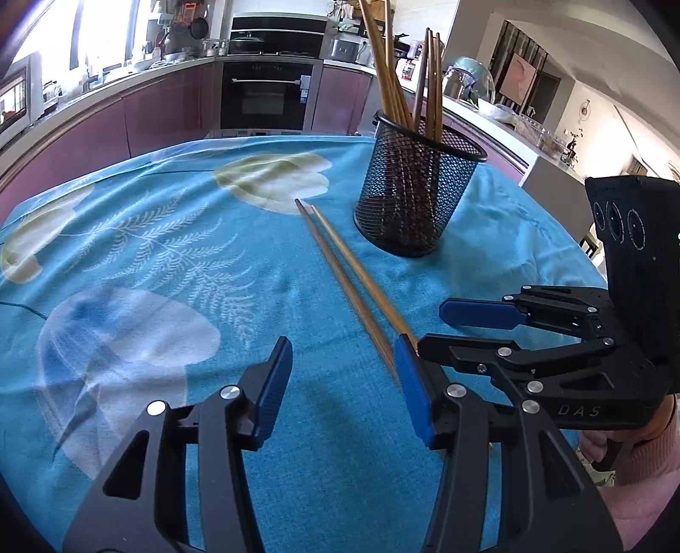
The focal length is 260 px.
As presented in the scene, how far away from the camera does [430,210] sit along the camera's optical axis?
182mm

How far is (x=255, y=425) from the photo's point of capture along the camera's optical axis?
0.216ft

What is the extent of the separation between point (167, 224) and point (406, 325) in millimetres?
199

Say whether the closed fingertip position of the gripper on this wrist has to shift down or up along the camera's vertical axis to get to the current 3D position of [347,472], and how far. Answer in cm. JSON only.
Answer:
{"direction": "down", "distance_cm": 5.9}

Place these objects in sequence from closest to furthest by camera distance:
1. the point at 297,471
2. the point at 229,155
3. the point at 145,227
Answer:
the point at 297,471
the point at 145,227
the point at 229,155

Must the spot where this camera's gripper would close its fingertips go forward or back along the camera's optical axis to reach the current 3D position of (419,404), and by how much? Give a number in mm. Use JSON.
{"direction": "back", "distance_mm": 52}

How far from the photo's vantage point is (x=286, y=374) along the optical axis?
4.18 inches

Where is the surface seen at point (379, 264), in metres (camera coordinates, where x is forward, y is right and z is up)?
(0.197, 0.028, 0.008)

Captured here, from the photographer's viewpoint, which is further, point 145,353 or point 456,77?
point 456,77

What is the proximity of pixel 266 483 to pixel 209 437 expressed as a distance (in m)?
0.060

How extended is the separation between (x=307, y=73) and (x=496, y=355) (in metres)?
2.327

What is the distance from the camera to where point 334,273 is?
0.593 feet

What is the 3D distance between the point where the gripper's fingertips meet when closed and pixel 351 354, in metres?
0.018

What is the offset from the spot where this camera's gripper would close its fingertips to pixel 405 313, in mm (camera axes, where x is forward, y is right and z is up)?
(40, 42, 9)

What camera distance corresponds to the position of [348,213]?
0.233 meters

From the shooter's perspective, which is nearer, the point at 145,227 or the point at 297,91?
the point at 145,227

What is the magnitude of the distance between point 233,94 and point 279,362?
2.387 m

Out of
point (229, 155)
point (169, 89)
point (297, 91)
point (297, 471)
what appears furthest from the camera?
point (297, 91)

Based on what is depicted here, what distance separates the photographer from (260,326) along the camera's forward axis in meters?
0.144

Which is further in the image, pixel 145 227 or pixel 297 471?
pixel 145 227

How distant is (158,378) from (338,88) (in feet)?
7.768

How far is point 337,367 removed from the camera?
13.7 centimetres

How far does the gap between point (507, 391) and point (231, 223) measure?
0.697 feet

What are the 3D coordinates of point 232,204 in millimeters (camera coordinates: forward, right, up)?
(209, -96, 62)

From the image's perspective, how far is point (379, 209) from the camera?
0.196 metres

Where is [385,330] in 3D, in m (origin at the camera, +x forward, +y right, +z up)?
(0.158, 0.027, -0.034)

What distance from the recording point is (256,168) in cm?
25.6
